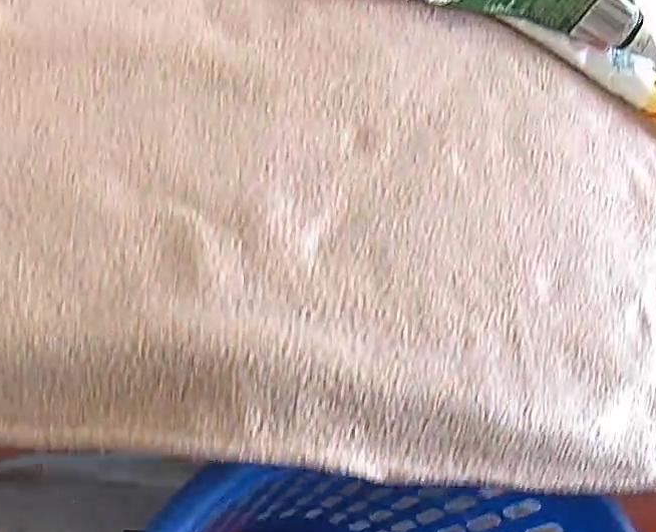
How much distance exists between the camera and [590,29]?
0.871 ft

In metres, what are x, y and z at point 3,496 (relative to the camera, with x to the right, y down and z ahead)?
(-0.225, 0.151, 0.363)

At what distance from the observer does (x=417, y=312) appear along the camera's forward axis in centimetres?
17.7

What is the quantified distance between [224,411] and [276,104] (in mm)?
102

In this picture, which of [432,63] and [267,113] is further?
[432,63]

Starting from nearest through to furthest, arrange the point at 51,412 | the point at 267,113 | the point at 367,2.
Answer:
the point at 51,412 < the point at 267,113 < the point at 367,2

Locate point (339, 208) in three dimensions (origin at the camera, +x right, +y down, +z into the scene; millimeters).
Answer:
(4, -17, 186)

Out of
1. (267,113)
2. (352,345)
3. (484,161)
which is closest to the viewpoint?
(352,345)

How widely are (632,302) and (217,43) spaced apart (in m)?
0.18

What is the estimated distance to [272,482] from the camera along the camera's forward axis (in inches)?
9.77

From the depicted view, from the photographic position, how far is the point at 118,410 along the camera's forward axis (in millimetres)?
138

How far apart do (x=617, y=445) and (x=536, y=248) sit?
2.88 inches

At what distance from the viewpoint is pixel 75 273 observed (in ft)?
0.48

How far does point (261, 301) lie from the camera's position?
0.16m

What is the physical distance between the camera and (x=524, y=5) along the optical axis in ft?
0.84

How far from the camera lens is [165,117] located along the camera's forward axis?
0.18m

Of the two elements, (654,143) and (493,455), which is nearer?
(493,455)

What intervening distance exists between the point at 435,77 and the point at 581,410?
0.13 m

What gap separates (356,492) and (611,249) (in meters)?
0.18

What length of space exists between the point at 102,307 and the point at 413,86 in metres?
0.14

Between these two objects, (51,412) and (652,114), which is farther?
(652,114)

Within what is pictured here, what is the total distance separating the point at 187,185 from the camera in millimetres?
170

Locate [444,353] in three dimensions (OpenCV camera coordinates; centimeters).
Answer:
(3.3, 2.4, 17.3)
